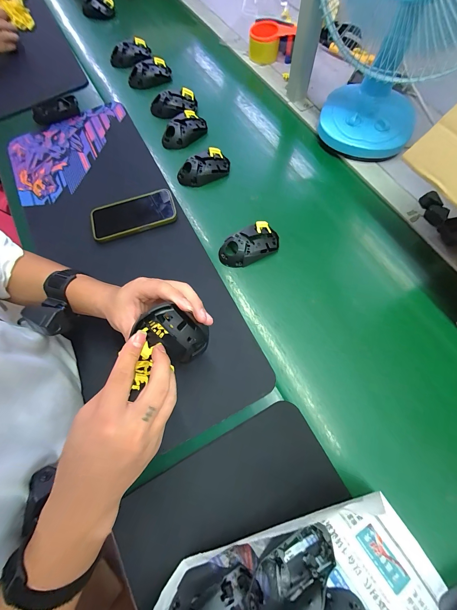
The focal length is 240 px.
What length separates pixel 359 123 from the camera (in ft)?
1.67

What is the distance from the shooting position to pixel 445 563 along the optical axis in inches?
11.94

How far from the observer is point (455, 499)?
0.34m

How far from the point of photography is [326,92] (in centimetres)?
60.9

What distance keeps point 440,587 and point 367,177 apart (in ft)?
2.17

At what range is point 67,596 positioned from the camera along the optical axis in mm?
208

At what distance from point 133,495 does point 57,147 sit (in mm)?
736

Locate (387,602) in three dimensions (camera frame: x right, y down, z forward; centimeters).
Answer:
(18.7, 34.9, 28.5)

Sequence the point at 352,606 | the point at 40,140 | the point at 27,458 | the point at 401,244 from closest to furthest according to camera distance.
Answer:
the point at 27,458 < the point at 352,606 < the point at 401,244 < the point at 40,140

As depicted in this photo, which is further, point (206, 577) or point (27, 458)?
point (206, 577)

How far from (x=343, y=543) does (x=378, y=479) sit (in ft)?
0.31

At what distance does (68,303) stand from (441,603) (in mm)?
597

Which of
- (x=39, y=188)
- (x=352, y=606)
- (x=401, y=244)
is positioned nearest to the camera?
(x=352, y=606)

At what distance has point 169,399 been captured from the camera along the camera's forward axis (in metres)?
0.23

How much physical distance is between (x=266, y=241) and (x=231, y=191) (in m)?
0.28

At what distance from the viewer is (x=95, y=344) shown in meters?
0.42

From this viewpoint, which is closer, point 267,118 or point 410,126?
point 410,126

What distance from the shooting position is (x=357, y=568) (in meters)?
0.30

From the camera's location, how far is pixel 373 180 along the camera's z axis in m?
0.52

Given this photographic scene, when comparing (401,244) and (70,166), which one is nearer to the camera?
(401,244)

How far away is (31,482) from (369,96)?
0.87 m

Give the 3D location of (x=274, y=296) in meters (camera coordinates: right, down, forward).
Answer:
(0.110, -0.020, 0.586)

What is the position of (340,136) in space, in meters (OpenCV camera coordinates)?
(0.241, -0.363, 0.522)
